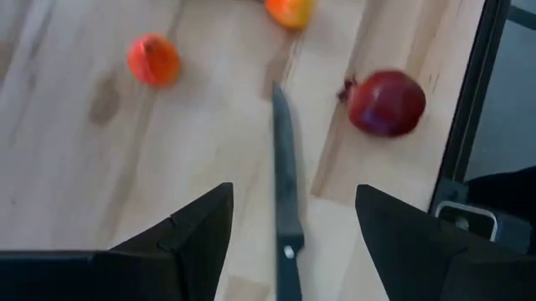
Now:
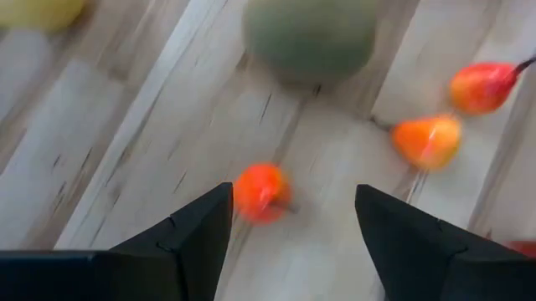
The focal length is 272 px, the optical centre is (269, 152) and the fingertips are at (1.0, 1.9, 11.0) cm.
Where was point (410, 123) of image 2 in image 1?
out of view
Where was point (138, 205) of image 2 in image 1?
[55, 89]
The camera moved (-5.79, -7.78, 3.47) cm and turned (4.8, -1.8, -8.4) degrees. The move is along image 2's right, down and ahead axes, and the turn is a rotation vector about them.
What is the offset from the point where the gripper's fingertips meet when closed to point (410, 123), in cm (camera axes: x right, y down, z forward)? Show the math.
In image 1: out of view, so can't triangulate
Depth ≈ 15.9 cm
Right of the camera = (x - centre x) × depth / focal length = (410 - 269) × 15.9 / 272 = 8.2 cm
Down from the camera = (y - centre y) × depth / focal length = (123 - 152) × 15.9 / 272 = -1.7 cm
Offset = (right, down, depth) - fingertips = (8.2, -1.7, 15.9) - (1.0, 1.9, 11.0) = (7.2, -3.6, 4.9) cm
Would closing now pinch that exact spot? no
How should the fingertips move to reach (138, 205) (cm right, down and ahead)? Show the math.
In image 1: (55, 89)
Lens distortion: small
Corrected for the turn = (55, 89) rotated by (-4.8, 1.8, 8.4) degrees = (82, 85)
Parallax in y = 85 - 205 = -120 px
Pixels from centre = 85 - 152 = -67 px
Depth = (focal length × move down - pixels from centre × move ahead) / parallax = (272 × (-7.78) - (-67) × 3.47) / (-120) = (-2116.16 - (-232.49)) / (-120) = -1883.67 / (-120) = 15.7 cm
Right of the camera = (x - centre x) × depth / focal length = (138 - 269) × 15.7 / 272 = -7.6 cm
Down from the camera = (y - centre y) × depth / focal length = (205 - 152) × 15.7 / 272 = 3.1 cm
Offset = (right, down, depth) - fingertips = (-7.6, 3.1, 15.7) - (1.0, 1.9, 11.0) = (-8.6, 1.2, 4.7) cm
Would closing now pinch that exact spot? no
